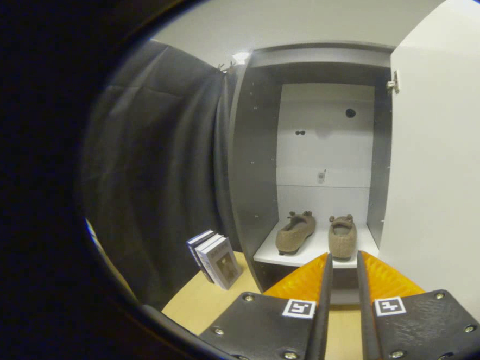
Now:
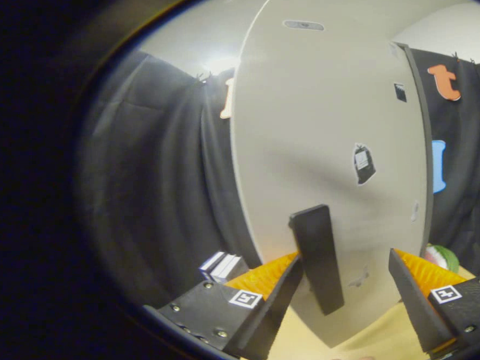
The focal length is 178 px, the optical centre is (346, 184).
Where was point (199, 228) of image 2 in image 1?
[198, 206]
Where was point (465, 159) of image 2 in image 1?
hidden
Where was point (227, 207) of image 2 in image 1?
[228, 190]
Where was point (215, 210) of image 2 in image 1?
[217, 192]
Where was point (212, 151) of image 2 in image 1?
[223, 137]
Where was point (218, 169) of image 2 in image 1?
[226, 154]
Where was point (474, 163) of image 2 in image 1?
hidden
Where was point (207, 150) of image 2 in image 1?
[219, 135]
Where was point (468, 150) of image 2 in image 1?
hidden
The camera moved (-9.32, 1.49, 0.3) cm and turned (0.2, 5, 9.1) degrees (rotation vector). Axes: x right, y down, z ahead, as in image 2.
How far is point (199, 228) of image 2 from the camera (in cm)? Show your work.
Same point in image 1: (198, 206)
Lens distortion: too large to triangulate
Depth by eye: about 62.5 cm
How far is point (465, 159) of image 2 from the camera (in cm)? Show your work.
Same point in image 1: hidden, so can't triangulate
Depth by eye: about 82.4 cm
